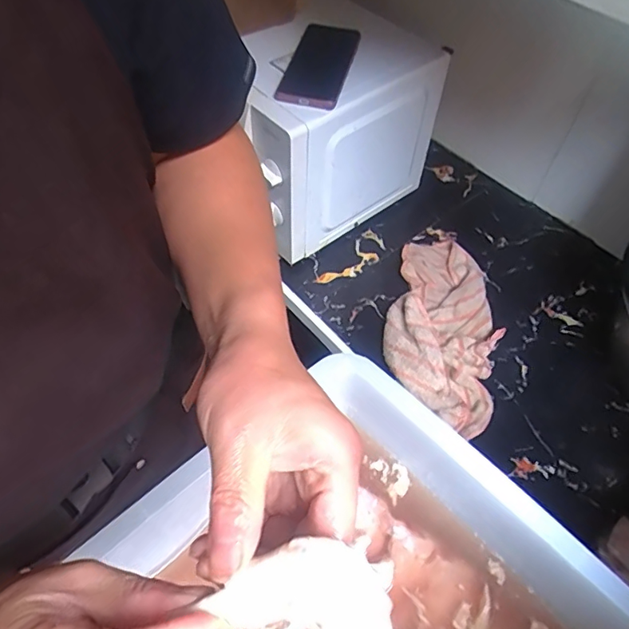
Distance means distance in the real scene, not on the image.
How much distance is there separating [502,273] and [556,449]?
11.10 inches

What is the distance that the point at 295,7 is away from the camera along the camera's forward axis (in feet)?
2.258

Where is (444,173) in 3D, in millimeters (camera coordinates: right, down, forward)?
(227, -247, 890)

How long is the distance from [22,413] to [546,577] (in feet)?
1.385

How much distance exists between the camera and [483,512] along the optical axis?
0.469 metres

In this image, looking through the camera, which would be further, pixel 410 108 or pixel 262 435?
pixel 410 108

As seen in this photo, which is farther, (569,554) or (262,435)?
(569,554)

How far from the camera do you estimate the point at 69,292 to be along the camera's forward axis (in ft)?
0.812

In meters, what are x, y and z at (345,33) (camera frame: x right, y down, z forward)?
(0.041, -0.374, 0.676)

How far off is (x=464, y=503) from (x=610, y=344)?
0.328 m

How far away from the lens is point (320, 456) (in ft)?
0.741

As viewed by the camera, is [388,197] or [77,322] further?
[388,197]

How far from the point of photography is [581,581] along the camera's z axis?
0.405 metres

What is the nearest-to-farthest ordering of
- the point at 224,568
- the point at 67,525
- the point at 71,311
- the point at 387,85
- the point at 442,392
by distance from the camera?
1. the point at 224,568
2. the point at 71,311
3. the point at 67,525
4. the point at 442,392
5. the point at 387,85

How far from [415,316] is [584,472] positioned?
27.0 cm

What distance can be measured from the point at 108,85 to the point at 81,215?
2.59 inches

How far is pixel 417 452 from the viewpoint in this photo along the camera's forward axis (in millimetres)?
511

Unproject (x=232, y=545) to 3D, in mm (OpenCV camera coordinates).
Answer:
(-33, 93, 205)

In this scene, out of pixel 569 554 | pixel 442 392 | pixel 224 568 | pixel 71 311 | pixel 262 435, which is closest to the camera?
pixel 224 568

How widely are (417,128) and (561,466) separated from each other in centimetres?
49.3

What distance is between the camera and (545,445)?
610mm

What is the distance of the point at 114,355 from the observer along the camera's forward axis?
0.897 ft

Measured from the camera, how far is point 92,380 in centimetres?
26.6
